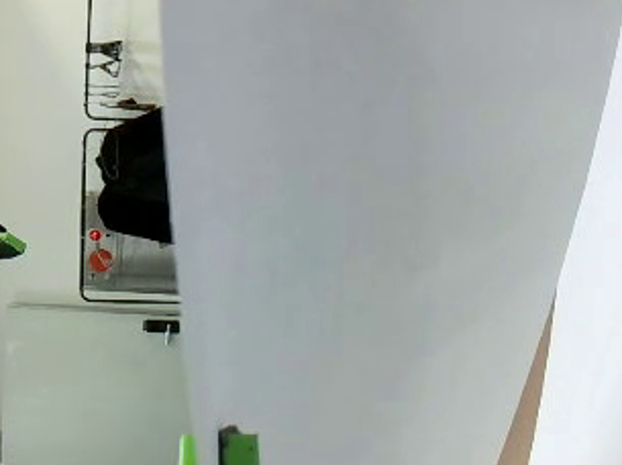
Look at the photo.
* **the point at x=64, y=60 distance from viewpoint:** 393.4 cm
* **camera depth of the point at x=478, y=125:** 14.5 cm
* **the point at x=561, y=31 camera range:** 15.0 cm
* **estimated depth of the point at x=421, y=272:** 15.0 cm
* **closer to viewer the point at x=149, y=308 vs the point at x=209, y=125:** The point at x=209, y=125
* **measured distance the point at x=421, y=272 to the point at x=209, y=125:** 6.1 cm
